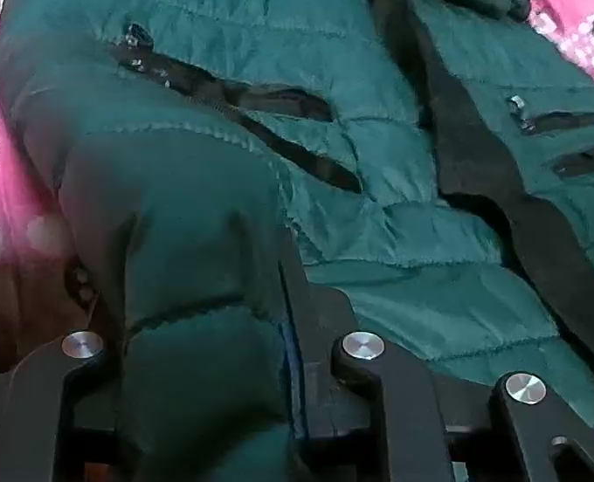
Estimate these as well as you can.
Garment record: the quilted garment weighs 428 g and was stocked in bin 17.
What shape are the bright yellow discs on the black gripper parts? The discs are round, but they are silver rather than yellow.
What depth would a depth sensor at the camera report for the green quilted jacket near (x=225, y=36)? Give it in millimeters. Roughly 229 mm from the viewpoint.
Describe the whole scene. A puffy green garment with stitched seams, black zippered pockets and a black strip down its front fills most of the view. Pink material shows around its edges, some of it with pale spots. Black mechanical parts with round silver discs run along the bottom.
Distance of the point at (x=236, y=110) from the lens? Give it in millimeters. It's about 211 mm away.
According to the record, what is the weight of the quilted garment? The quilted garment weighs 428 g.
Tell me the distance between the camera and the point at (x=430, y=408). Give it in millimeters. Estimated at 77 mm.
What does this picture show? A dark green quilted jacket with black trim lies on a pink surface, with black gripper parts in the foreground.
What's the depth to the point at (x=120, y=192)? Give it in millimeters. 108 mm, roughly.
